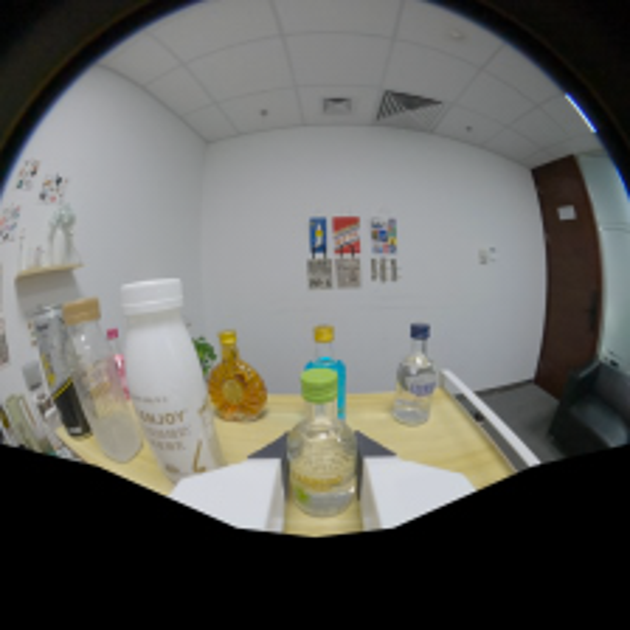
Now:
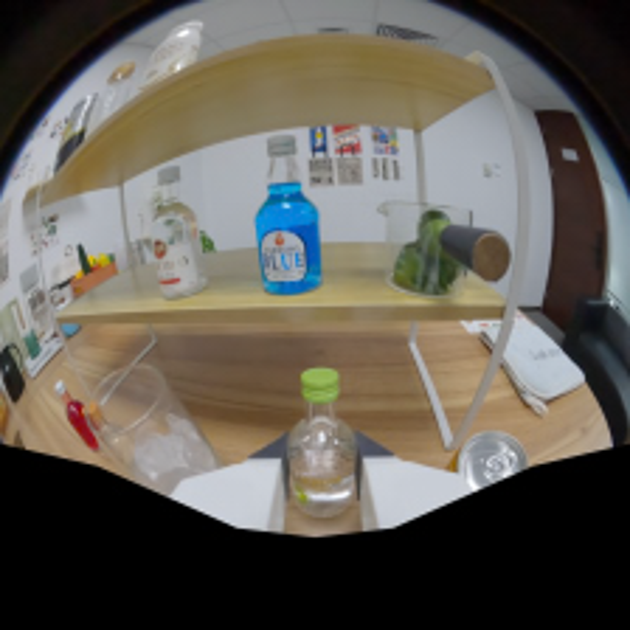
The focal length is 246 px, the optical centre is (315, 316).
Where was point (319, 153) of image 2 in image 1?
[318, 253]
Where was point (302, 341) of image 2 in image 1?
hidden
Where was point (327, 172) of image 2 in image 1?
[326, 275]
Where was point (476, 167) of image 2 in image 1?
[473, 256]
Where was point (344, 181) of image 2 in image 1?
[342, 284]
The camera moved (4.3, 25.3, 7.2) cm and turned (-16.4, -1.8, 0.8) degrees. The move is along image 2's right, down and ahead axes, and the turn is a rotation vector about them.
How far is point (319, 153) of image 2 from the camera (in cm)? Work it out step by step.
Match in image 1: (318, 253)
Lens distortion: too large to triangulate
Depth by eye ~ 156.4 cm
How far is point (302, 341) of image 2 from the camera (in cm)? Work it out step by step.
Match in image 1: hidden, so can't triangulate
Depth by eye ~ 39.5 cm
